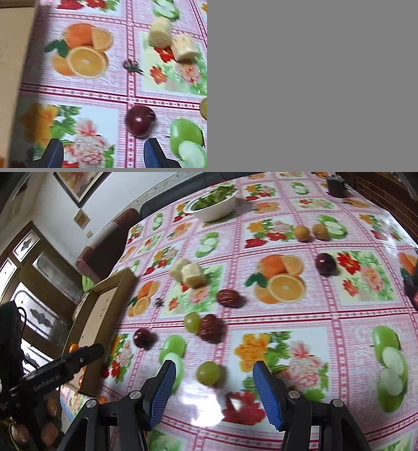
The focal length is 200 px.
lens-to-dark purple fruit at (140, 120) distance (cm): 16.7
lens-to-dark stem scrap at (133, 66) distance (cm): 22.3
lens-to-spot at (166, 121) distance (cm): 19.1
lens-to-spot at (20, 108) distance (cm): 18.1
